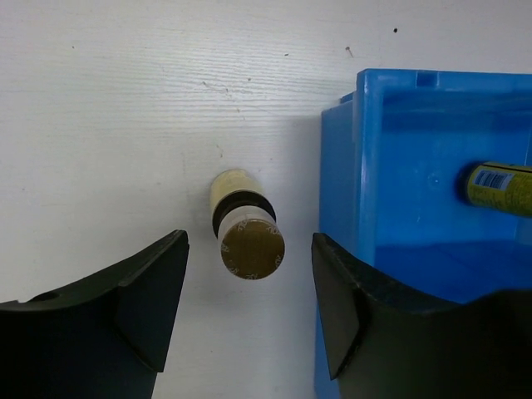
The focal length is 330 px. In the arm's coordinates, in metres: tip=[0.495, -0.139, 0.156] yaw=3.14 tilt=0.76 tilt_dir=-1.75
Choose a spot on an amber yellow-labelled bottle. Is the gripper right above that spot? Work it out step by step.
Amber yellow-labelled bottle: at (492, 184)
Where the gripper would land: (247, 239)
Gap right in the image: about 0.214 m
Gap up in the image: about 0.014 m
Image right, in the arm's axes = (cos(yaw), sin(yaw)) = (cos(3.14), sin(3.14)) = (-1.000, 0.002)
Image up, in the arm's axes = (-sin(yaw), cos(yaw)) = (-0.002, -1.000)
Move = gap right * image right + gap up * image up = 0.214 * (-1.000, 0.002) + 0.014 * (-0.002, -1.000) = (-0.214, -0.014) m
New position = tip + move = (0.495, -0.139) + (-0.214, -0.014) = (0.281, -0.153) m
Length of the move = sqrt((-0.214)^2 + (-0.014)^2) = 0.214 m
Lined up (within 0.02 m)? 0.214 >= 0.02, so no
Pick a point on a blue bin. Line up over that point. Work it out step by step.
Blue bin: at (400, 137)
Where the gripper would land: (247, 239)
Gap right in the image: about 0.154 m
Gap up in the image: about 0.054 m
Image right, in the arm's axes = (cos(yaw), sin(yaw)) = (cos(3.14), sin(3.14)) = (-1.000, 0.002)
Image up, in the arm's axes = (-sin(yaw), cos(yaw)) = (-0.002, -1.000)
Move = gap right * image right + gap up * image up = 0.154 * (-1.000, 0.002) + 0.054 * (-0.002, -1.000) = (-0.154, -0.054) m
New position = tip + move = (0.495, -0.139) + (-0.154, -0.054) = (0.341, -0.193) m
Length of the move = sqrt((-0.154)^2 + (-0.054)^2) = 0.163 m
Already lined up (within 0.02 m)? 0.163 >= 0.02, so no
